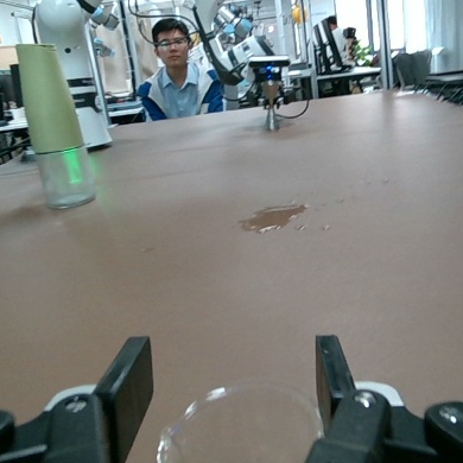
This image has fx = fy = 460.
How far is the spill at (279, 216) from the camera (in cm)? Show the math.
True size ~ 7.1 cm
Edges: (242, 225), (302, 211)
Size in the image = sqrt((302 - 242)**2 + (225 - 211)**2) = 62 px
Distance from the camera = focal length * true size / size in the image = 460 * 7.1 / 62 = 52.7 cm
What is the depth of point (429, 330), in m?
0.28
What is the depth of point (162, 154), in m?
1.02
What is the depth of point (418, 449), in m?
0.10
